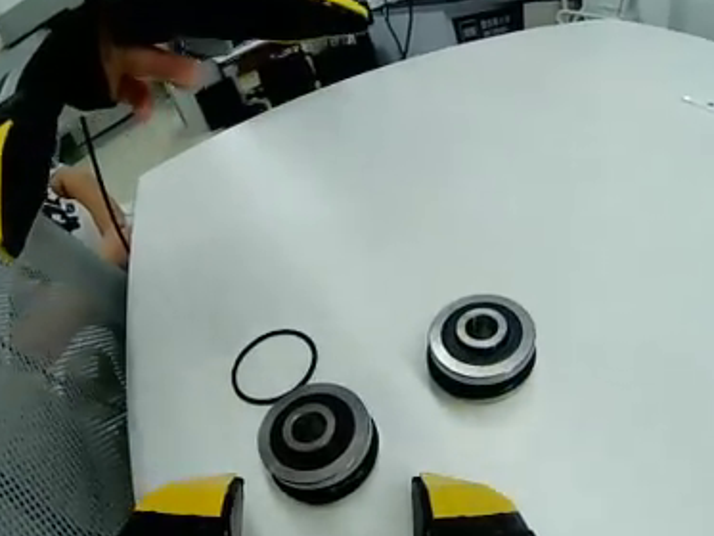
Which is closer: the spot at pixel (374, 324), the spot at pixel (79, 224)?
the spot at pixel (374, 324)
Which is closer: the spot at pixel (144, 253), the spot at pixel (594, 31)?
the spot at pixel (144, 253)
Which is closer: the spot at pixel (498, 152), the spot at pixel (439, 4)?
the spot at pixel (498, 152)
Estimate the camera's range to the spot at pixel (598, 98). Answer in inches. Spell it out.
fourteen inches
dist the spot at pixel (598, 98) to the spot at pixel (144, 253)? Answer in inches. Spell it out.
nineteen inches
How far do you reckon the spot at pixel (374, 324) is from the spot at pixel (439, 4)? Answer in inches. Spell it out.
eighty-four inches
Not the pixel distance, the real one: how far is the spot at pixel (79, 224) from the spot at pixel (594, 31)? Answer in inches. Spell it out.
forty-four inches
